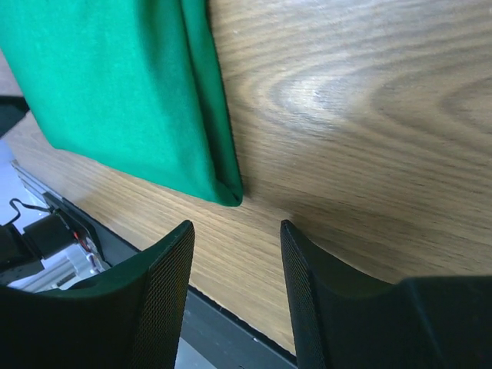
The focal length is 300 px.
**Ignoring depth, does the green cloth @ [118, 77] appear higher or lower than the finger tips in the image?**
higher

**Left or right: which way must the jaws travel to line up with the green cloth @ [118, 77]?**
left

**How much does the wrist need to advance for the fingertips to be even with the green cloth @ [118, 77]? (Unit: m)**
0.058 m

